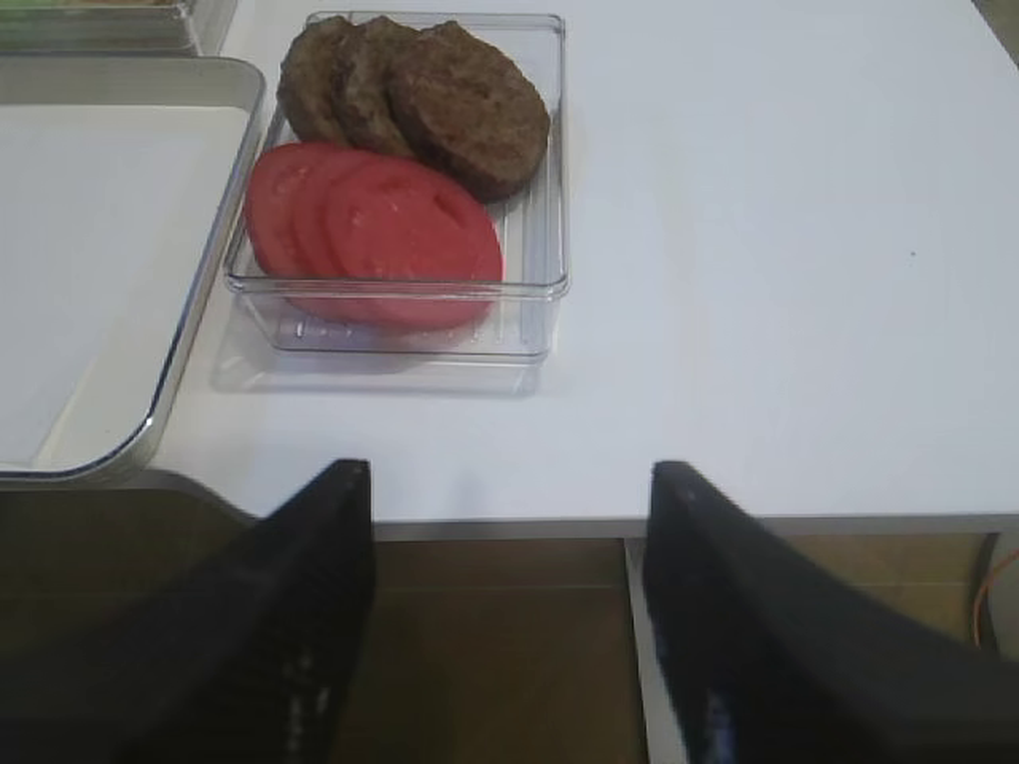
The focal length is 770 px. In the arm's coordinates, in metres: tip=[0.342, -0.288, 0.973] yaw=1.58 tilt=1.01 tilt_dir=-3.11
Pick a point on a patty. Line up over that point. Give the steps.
Patty: pixel (472, 118)
Spot straight below the gripper: (525, 724)
Gap right in the image ≈ -0.020 m
Gap up in the image ≈ 0.244 m
Image right, in the arm's axes = (cos(yaw), sin(yaw)) = (cos(1.58), sin(1.58)) = (-0.009, 1.000)
Image up, in the arm's axes = (-sin(yaw), cos(yaw)) = (-1.000, -0.009)
Move = gap right * image right + gap up * image up = -0.020 * (-0.009, 1.000) + 0.244 * (-1.000, -0.009) = (-0.244, -0.022) m
Target = tip + move = (0.342, -0.288) + (-0.244, -0.022) = (0.098, -0.310) m
Length of the move = sqrt((-0.244)^2 + (-0.022)^2) = 0.245 m
Lined up to begin with (within 0.02 m)? 0.245 >= 0.02, so no
